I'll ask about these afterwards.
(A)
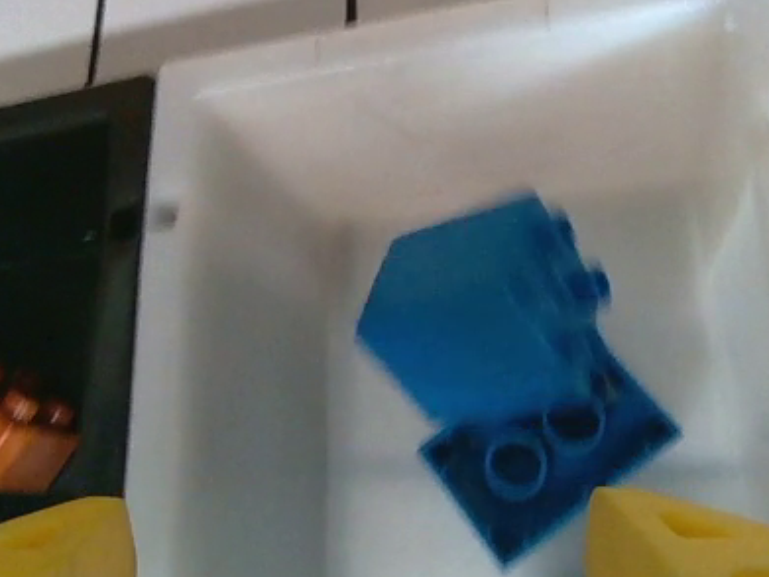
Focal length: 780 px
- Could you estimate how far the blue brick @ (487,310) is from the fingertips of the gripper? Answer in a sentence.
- The blue brick @ (487,310) is 7.5 centimetres away.
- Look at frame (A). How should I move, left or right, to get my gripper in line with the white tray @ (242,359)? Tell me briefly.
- From what I can see, left.
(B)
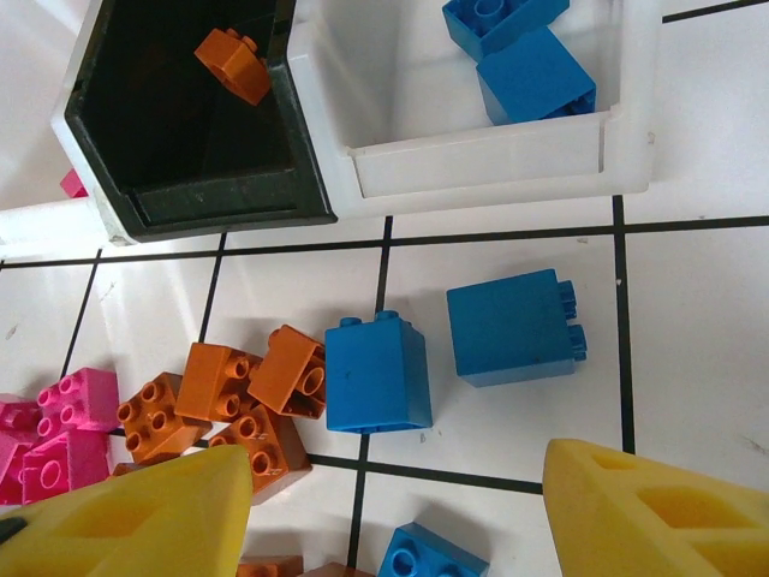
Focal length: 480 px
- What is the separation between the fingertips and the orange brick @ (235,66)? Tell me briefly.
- About 24.6 centimetres from the orange brick @ (235,66).
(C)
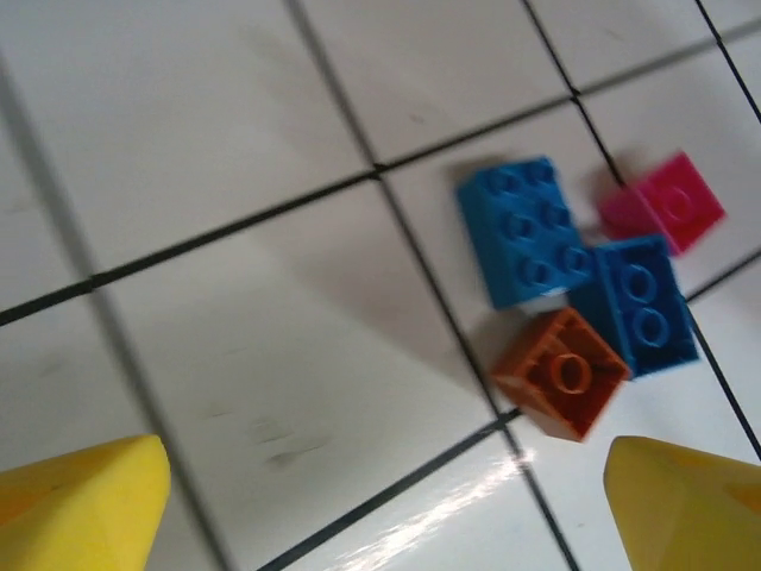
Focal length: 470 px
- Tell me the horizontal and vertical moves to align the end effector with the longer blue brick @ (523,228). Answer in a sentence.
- Translate 4.8 centimetres to the right and 1.9 centimetres up.
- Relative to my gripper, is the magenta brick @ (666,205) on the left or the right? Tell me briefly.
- Looks like right.
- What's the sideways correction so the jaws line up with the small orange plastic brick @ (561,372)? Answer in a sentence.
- That's 6.0 centimetres to the right.
